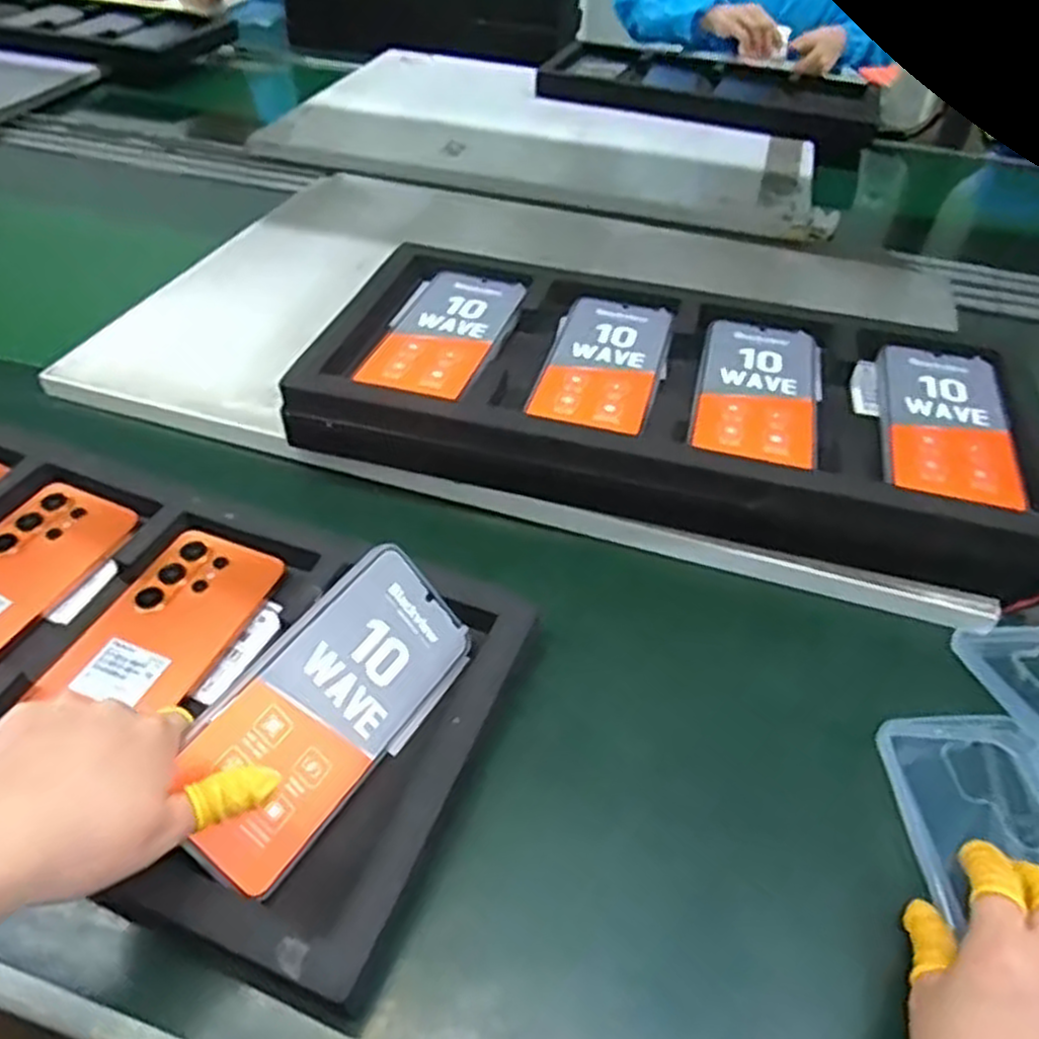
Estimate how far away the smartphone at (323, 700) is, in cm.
39.4
